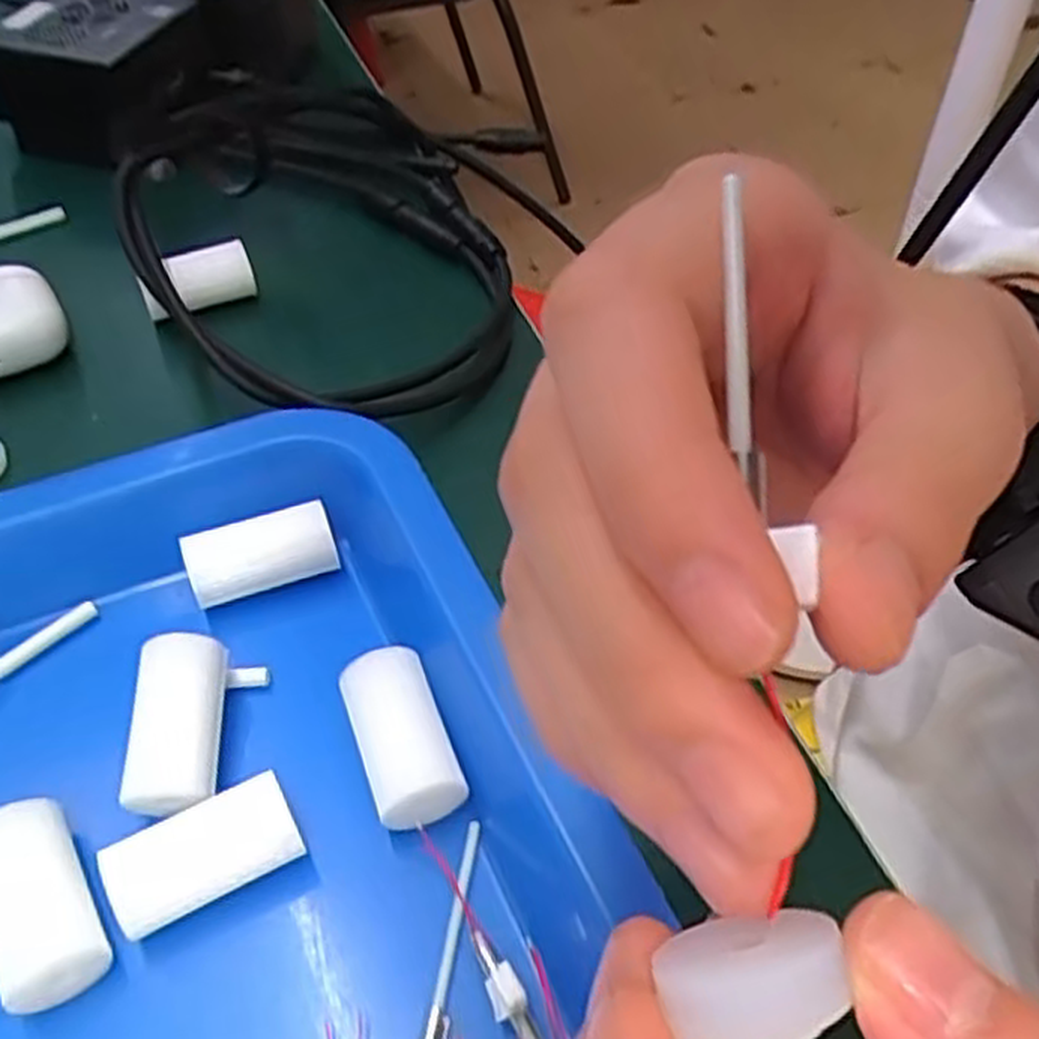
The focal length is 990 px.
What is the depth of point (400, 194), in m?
0.357
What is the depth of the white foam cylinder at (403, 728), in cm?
23.7
